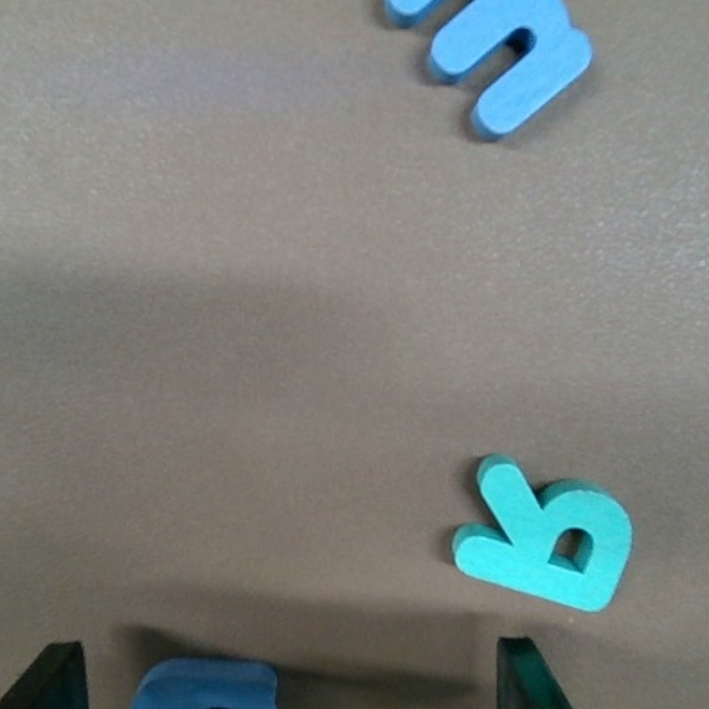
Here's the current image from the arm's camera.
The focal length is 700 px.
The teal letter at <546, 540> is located 6.5 cm from the end effector's fingertips.
